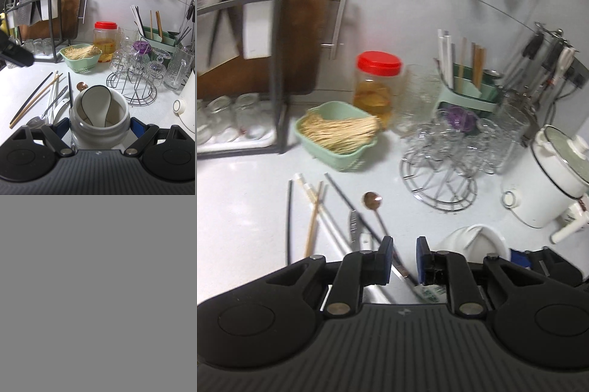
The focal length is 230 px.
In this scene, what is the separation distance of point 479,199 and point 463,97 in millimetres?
221

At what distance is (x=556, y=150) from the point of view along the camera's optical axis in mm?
326

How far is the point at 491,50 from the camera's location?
1.448ft

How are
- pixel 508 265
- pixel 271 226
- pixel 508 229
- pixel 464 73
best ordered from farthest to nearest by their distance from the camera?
pixel 464 73 > pixel 508 229 > pixel 271 226 > pixel 508 265

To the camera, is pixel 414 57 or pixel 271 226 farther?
pixel 414 57

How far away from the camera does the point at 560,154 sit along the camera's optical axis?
12.71 inches

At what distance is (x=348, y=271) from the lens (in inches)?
3.25

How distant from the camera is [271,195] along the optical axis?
1.115 feet

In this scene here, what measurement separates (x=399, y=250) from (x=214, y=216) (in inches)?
12.38

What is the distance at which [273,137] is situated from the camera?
0.38m

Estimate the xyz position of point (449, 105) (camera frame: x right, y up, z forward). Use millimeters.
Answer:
(119, 196, 450)

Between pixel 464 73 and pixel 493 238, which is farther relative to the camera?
pixel 464 73

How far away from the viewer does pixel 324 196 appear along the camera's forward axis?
1.203ft

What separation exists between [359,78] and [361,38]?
0.10 meters

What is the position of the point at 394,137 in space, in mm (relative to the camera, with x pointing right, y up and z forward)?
(3, 131, 499)

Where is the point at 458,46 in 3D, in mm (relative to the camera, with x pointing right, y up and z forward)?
(150, 351, 430)

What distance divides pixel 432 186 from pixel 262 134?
361 mm

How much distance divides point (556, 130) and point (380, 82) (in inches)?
15.42

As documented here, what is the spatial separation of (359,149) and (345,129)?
50mm

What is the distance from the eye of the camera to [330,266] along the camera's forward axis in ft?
0.29

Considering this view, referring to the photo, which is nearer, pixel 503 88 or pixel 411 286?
pixel 411 286

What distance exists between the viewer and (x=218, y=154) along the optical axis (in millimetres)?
342

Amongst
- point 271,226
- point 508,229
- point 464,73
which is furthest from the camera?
point 464,73
